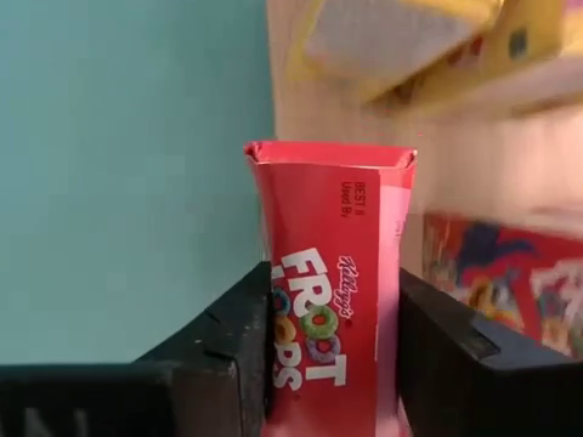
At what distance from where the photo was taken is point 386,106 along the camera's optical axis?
0.21 m

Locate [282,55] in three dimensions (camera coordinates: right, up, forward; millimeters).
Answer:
(-5, 83, 201)

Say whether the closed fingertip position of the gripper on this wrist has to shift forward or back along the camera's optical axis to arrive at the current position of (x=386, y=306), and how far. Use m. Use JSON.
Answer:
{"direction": "back", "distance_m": 0.026}

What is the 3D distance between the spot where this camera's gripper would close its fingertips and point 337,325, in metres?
0.03

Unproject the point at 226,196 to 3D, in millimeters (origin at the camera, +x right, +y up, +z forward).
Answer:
(-40, 14, 247)

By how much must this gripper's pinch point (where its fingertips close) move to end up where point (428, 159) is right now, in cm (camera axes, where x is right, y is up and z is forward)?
(6.2, 5.0, 10.5)

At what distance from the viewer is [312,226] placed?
82 mm

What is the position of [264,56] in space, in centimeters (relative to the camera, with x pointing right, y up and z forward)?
(-1.7, 9.9, 24.1)

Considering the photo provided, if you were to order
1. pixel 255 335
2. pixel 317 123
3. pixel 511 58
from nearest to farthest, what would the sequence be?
pixel 255 335 < pixel 511 58 < pixel 317 123

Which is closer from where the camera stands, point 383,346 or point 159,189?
point 383,346

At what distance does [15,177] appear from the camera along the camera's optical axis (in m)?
0.23

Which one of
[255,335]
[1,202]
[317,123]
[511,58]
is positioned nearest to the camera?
[255,335]

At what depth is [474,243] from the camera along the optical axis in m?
0.17

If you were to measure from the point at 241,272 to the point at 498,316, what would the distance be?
0.15 meters

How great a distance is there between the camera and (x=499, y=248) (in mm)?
152

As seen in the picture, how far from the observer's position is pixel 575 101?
0.17m

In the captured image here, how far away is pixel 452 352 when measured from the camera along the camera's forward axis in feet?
0.21

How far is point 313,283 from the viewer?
0.267 feet

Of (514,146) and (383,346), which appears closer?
(383,346)

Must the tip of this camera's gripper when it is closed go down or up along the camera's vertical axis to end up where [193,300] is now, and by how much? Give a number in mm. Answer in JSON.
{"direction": "down", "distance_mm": 33}

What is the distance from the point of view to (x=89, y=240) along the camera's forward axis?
0.789 feet

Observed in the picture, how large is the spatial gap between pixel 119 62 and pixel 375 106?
15.1 cm

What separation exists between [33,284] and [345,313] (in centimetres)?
23.0

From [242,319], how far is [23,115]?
228 mm

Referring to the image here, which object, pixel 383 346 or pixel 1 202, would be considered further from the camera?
pixel 1 202

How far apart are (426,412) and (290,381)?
0.03 meters

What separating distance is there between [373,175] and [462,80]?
0.07 metres
